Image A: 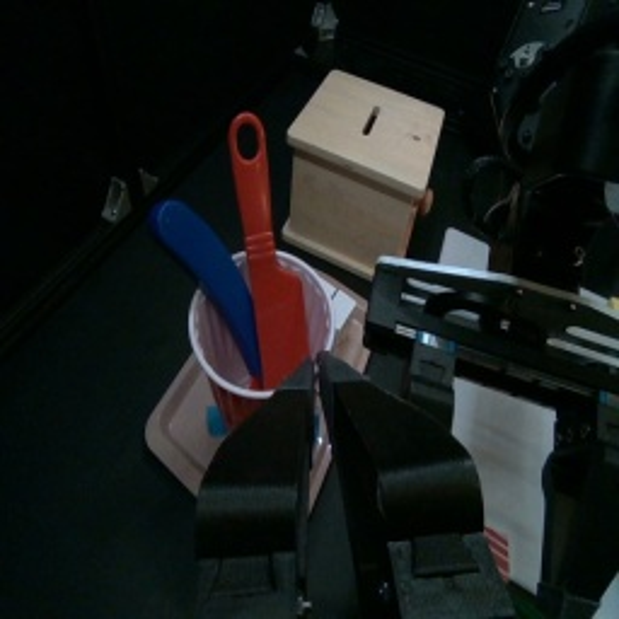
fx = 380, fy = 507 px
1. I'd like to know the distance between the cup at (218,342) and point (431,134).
About 30.1 cm.
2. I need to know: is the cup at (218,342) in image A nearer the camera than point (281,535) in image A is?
No.
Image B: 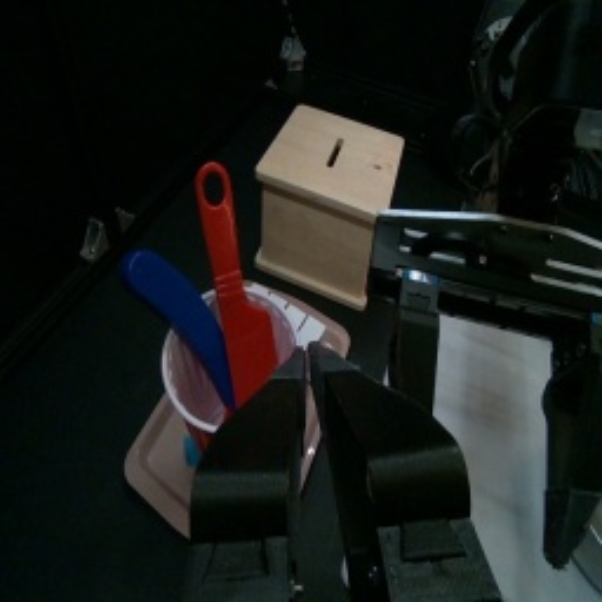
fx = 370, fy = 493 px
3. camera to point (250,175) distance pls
About 60.3 cm.
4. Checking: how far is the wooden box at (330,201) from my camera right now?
About 39.3 cm.
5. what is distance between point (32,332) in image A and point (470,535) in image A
About 42.5 cm.
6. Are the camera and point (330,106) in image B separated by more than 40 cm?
Yes.
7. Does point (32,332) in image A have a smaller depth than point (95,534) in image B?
No.
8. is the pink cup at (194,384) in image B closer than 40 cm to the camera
Yes.
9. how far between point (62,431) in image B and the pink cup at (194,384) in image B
About 14.9 cm.
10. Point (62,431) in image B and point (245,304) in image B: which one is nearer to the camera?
Point (245,304) in image B.
